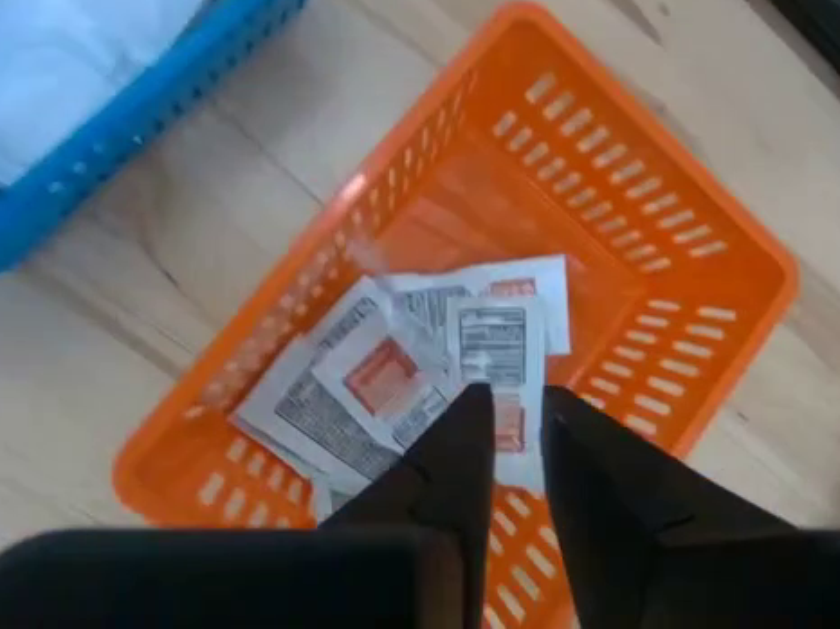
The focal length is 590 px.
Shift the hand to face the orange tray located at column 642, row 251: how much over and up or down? 0.051 metres right and 0.002 metres up
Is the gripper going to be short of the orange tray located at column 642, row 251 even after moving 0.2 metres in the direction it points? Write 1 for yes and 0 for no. 0
